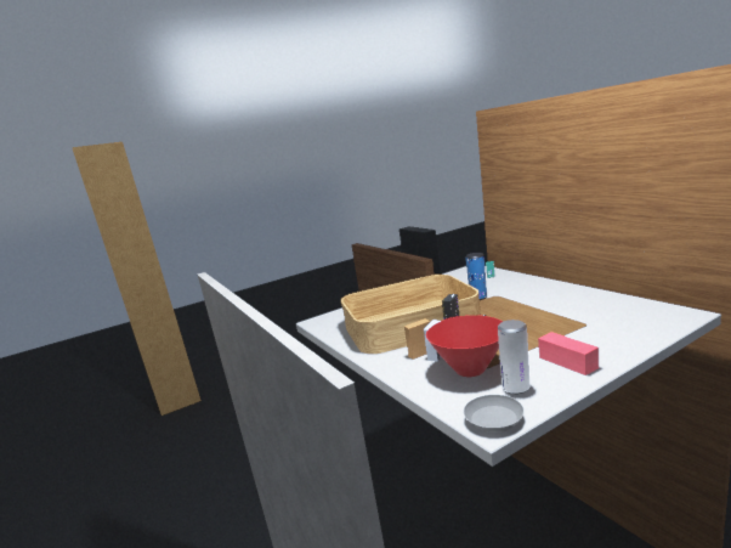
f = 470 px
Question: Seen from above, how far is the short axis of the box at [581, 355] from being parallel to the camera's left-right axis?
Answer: Approx. 27°

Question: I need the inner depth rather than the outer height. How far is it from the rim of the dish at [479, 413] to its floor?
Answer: Approx. 1.6 cm

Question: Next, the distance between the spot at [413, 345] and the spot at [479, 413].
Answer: Approx. 27.6 cm

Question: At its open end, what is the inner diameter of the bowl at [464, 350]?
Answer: Approx. 16.6 cm

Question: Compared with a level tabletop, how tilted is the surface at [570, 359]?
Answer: Approx. 90°

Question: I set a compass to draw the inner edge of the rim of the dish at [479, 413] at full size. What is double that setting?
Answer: Approx. 10.1 cm

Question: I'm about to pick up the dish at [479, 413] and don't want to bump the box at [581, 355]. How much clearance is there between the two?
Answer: Approx. 17.4 cm

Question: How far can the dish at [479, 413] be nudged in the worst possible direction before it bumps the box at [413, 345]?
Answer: Approx. 24.8 cm

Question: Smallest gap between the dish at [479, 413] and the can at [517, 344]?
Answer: Approx. 3.5 cm

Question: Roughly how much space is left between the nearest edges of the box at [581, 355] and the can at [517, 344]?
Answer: Approx. 9.6 cm

